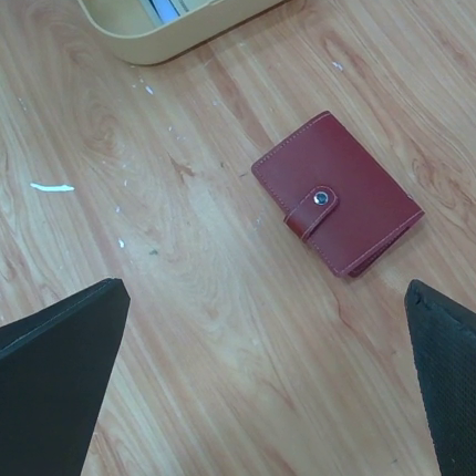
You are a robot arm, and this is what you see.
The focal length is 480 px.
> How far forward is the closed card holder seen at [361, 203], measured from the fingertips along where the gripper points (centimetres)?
Something like 15cm.
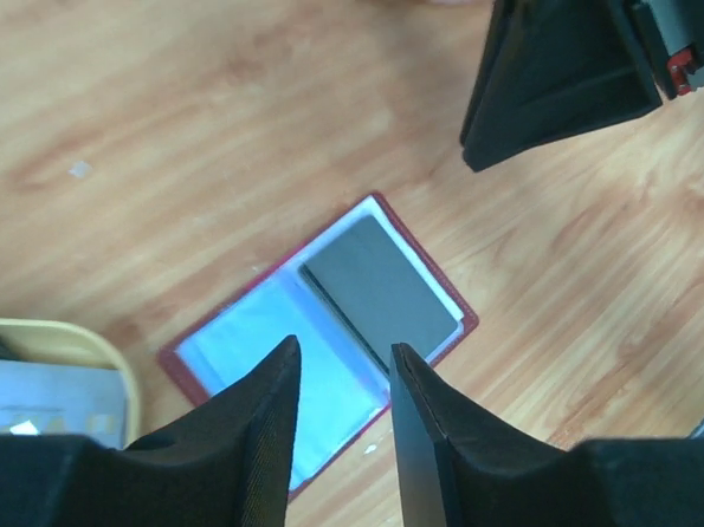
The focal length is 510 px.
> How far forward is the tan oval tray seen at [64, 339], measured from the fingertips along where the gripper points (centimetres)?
Something like 5cm.
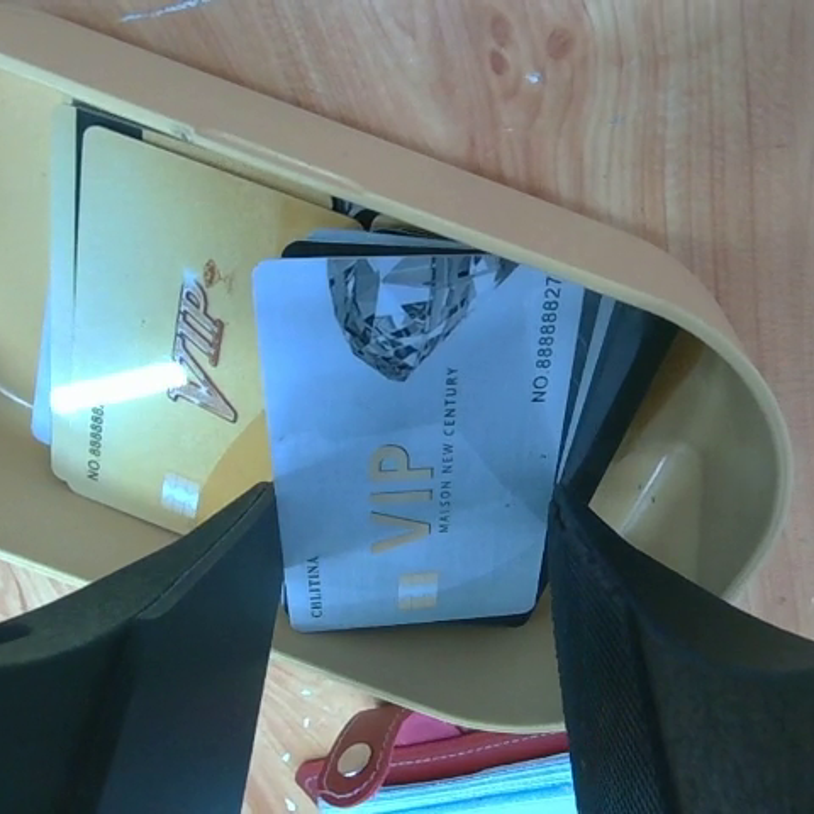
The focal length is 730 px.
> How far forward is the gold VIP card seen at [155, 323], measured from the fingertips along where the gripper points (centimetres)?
Something like 2cm.
